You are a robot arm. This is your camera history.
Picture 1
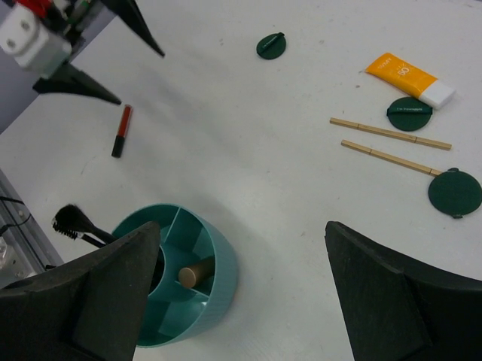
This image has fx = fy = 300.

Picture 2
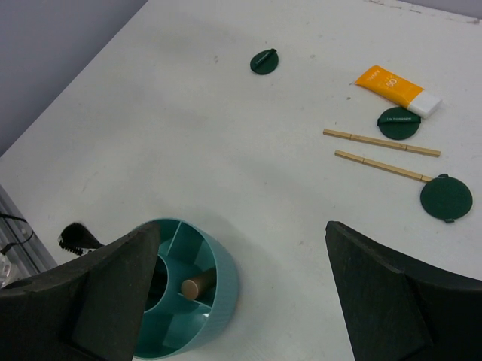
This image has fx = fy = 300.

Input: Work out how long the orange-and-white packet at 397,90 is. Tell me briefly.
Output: I make the orange-and-white packet at 397,90 about 4.5 inches.
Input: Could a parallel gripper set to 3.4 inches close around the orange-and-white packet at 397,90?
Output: yes
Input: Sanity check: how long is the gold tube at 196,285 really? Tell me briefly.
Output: I'd put the gold tube at 196,285 at 1.6 inches.
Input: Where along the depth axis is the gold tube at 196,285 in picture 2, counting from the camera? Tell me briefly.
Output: 11.7 inches or so.
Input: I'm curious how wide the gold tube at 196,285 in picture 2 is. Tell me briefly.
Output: The gold tube at 196,285 in picture 2: about 0.8 inches.
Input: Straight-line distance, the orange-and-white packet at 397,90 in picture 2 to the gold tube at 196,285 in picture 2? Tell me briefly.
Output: I'd say 14.5 inches.
